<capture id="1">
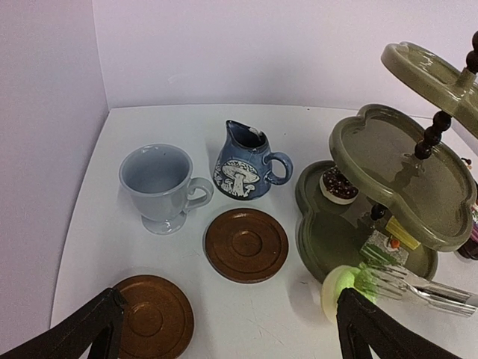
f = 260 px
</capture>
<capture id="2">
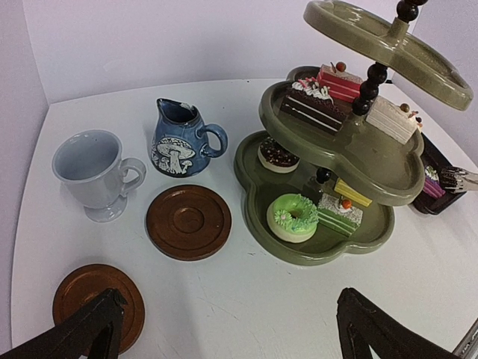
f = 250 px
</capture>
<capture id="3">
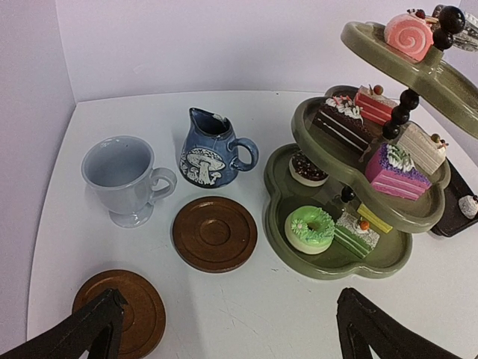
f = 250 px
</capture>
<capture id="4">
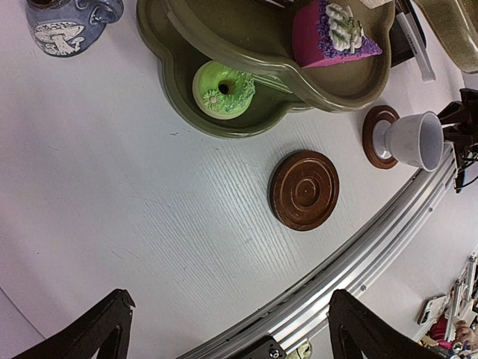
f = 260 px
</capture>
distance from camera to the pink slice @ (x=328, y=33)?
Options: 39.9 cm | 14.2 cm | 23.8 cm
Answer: 14.2 cm
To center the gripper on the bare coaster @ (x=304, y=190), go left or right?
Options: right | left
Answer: right
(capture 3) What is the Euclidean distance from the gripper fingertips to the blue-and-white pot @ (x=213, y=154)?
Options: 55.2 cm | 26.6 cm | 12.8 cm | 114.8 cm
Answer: 26.6 cm
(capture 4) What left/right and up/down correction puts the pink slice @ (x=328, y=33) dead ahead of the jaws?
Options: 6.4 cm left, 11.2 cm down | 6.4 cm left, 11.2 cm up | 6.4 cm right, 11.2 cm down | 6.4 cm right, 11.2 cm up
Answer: 6.4 cm right, 11.2 cm up
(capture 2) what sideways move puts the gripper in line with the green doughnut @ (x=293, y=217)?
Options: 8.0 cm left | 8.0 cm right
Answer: 8.0 cm right
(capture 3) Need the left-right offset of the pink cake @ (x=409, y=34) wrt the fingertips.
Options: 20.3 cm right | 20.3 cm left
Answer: 20.3 cm right
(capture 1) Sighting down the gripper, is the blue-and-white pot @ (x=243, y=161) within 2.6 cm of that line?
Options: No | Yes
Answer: No
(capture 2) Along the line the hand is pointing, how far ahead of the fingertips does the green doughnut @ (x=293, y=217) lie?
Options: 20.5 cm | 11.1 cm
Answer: 20.5 cm
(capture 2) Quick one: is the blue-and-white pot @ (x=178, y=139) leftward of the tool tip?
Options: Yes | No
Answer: Yes
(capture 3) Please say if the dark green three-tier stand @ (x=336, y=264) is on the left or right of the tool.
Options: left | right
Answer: right
